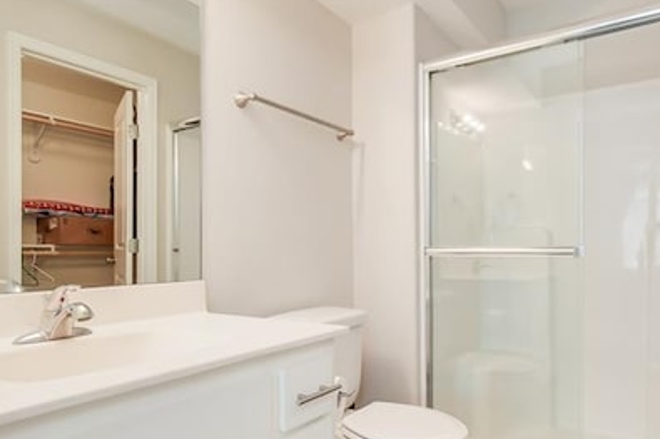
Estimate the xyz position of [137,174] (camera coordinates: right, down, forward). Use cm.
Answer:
(-57, -13, 144)

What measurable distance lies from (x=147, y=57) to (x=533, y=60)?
1602 millimetres

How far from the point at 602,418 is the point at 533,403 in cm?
45

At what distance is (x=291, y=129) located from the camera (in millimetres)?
1955

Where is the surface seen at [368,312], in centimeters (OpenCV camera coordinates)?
(18, 44, 220)

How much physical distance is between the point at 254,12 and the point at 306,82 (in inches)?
13.5

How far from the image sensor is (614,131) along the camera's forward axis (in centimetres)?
248

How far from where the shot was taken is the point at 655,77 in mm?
2380

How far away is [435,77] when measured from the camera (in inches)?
87.9

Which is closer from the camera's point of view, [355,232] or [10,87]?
[10,87]

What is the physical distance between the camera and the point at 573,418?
2.16m

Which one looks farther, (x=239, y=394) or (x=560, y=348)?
(x=560, y=348)

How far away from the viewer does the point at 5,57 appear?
116 centimetres

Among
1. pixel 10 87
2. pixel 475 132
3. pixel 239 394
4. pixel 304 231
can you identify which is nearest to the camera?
pixel 239 394

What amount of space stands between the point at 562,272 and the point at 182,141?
1759 mm

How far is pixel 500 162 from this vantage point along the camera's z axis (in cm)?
236

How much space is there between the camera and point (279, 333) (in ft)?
3.52

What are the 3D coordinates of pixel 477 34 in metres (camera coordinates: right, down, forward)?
(0.74, -0.93, 2.51)

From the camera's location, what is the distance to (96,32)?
53.5 inches

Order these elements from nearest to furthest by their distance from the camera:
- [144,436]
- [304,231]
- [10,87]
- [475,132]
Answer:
1. [144,436]
2. [10,87]
3. [304,231]
4. [475,132]

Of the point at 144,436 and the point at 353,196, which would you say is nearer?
the point at 144,436

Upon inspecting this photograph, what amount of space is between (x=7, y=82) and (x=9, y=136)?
124 millimetres

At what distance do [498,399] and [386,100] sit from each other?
1.51 m
